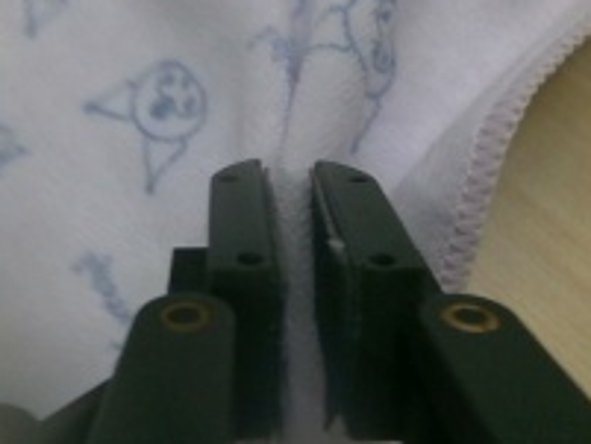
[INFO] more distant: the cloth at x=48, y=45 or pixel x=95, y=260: the cloth at x=48, y=45
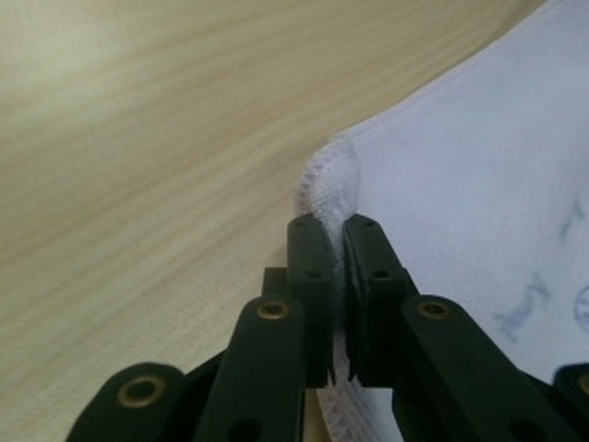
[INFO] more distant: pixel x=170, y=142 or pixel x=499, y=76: pixel x=499, y=76
